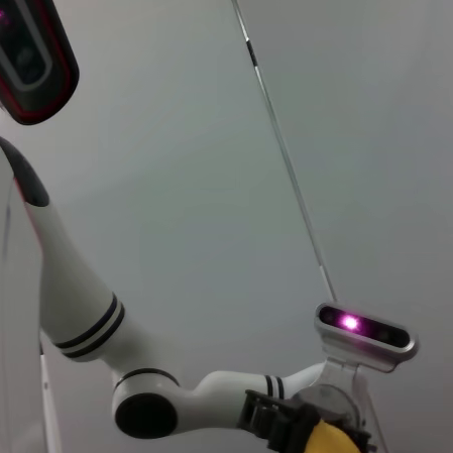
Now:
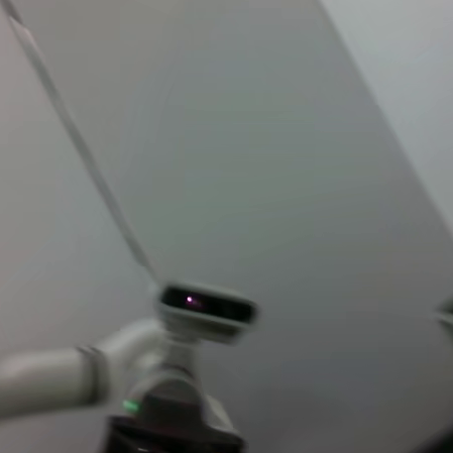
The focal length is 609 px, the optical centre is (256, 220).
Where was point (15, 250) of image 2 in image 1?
[219, 259]
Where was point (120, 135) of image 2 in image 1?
[326, 176]
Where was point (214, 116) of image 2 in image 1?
[415, 174]
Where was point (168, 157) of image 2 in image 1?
[366, 204]
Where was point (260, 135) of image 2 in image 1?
out of view
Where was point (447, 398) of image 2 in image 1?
out of view
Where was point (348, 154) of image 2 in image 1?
out of view
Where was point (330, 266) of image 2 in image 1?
out of view
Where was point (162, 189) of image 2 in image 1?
[356, 232]
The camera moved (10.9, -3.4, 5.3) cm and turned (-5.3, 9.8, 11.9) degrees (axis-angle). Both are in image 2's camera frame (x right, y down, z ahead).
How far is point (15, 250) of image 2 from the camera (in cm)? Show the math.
In image 1: (219, 259)
Lens distortion: small
Without the rotation = (219, 259) rotated by (5.3, -9.8, -11.9) degrees = (116, 221)
Parallax in x = 116 - 15 = 101 px
Pixels from centre = 116 - 256 = -140 px
Depth = (focal length × move right - pixels from centre × move ahead) / parallax = (609 × 10.9 - (-140) × 5.3) / 101 = (6638.1 - (-742)) / 101 = 7380.1 / 101 = 73.1 cm
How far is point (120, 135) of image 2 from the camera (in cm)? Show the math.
In image 1: (326, 176)
Lens distortion: small
Without the rotation = (326, 176) rotated by (5.3, -9.8, -11.9) degrees = (206, 117)
Parallax in x = 206 - 120 = 86 px
Pixels from centre = 206 - 256 = -50 px
Depth = (focal length × move right - pixels from centre × move ahead) / parallax = (609 × 10.9 - (-50) × 5.3) / 86 = (6638.1 - (-265)) / 86 = 6903.1 / 86 = 80.3 cm
